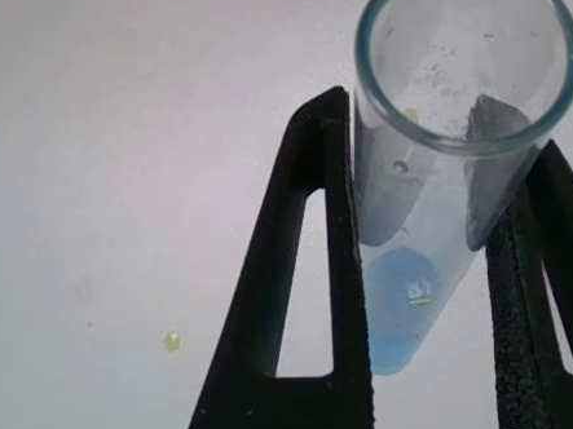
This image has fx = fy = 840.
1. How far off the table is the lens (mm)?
295 millimeters
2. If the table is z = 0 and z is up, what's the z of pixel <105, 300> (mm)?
0 millimeters
